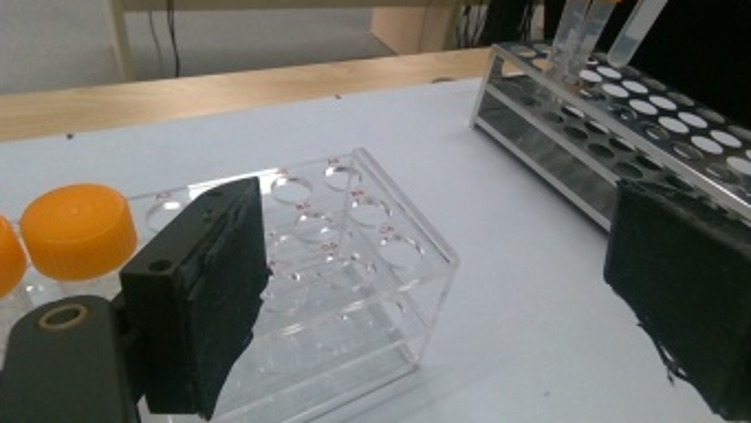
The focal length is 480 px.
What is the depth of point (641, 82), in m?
0.351
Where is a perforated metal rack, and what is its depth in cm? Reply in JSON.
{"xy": [732, 164], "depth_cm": 27.1}
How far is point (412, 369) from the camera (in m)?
0.223
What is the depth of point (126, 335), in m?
0.064
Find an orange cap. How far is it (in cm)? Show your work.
Location: (78, 228)
Endpoints: (64, 189), (94, 277)
Span in pixels = √((94 − 64)² + (277 − 189)²) = 93 px
Physical span ≈ 2.1 cm
Depth = focal length × physical span ÷ span in pixels = 480 × 2.1 ÷ 93 = 10.8 cm
